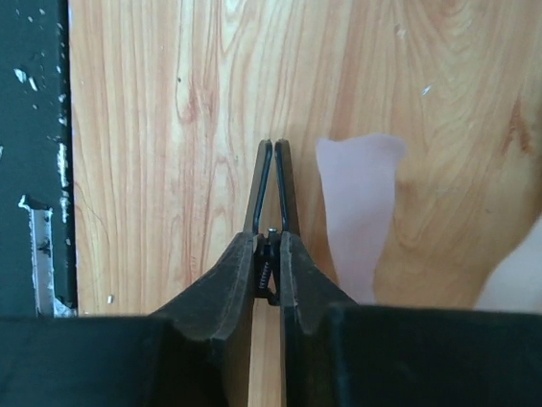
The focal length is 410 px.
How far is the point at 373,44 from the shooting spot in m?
0.174

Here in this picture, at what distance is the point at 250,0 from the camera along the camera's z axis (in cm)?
17.3

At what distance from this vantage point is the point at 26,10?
0.180m

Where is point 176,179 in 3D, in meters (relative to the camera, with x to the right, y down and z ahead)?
(-0.045, -0.011, 0.197)

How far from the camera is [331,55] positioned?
0.177m

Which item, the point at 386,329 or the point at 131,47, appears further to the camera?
the point at 131,47

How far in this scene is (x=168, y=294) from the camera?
0.704 feet

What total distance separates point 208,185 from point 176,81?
0.050 m

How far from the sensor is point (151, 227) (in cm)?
20.5

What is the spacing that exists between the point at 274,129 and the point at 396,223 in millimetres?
72

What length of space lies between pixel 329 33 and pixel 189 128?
7.5 cm

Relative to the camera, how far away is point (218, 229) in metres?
0.203

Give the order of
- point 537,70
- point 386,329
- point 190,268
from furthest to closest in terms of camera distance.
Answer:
1. point 190,268
2. point 537,70
3. point 386,329

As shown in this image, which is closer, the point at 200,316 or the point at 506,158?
the point at 200,316

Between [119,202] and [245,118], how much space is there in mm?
76

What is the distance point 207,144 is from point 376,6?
0.309 ft

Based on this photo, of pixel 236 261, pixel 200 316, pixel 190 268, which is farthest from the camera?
pixel 190 268

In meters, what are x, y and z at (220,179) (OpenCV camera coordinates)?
(-0.024, -0.012, 0.196)

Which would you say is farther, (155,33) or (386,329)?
(155,33)

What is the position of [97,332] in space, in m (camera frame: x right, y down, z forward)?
(-0.014, 0.010, 0.033)

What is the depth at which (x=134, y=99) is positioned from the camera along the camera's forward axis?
189 millimetres

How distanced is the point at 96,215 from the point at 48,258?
1.47 inches

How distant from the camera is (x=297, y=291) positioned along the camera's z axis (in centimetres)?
9.2
